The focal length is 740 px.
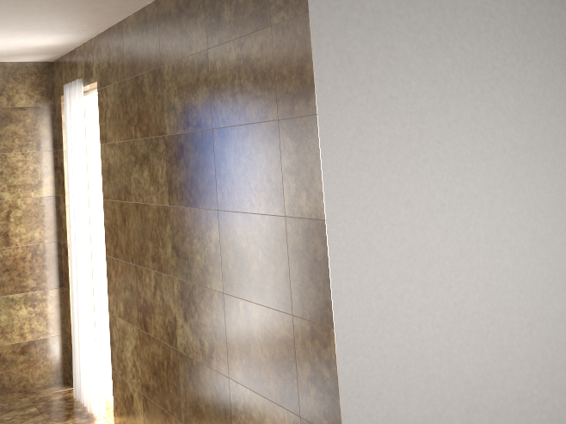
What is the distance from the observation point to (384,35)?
2672 mm

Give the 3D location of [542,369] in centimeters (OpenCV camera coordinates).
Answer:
(100, 59, 309)

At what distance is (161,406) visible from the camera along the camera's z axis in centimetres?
416

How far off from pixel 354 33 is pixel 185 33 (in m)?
1.13

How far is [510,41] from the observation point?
2.99 m

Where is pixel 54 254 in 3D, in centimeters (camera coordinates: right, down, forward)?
(-179, 32, 589)

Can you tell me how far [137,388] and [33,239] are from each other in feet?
6.13

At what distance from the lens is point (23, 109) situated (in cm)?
569

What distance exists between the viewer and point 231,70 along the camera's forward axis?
3.06 m

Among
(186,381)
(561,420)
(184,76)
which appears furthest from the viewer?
(186,381)

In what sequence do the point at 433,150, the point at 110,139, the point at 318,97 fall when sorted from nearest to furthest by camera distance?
1. the point at 318,97
2. the point at 433,150
3. the point at 110,139

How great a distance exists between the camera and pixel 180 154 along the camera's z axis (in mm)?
3633

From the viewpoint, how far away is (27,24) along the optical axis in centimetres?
415

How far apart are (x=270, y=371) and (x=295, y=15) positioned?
1.38 metres

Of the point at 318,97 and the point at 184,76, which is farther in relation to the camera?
the point at 184,76

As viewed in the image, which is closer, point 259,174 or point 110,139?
point 259,174

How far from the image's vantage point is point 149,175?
4.04 metres

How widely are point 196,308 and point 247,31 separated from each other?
139 cm

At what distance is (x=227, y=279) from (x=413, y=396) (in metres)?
0.93

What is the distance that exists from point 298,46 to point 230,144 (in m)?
0.69

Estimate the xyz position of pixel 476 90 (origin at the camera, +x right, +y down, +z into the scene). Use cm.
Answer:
(75, -47, 290)

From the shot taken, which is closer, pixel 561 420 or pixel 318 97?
pixel 318 97

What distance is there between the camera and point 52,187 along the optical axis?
5841 millimetres
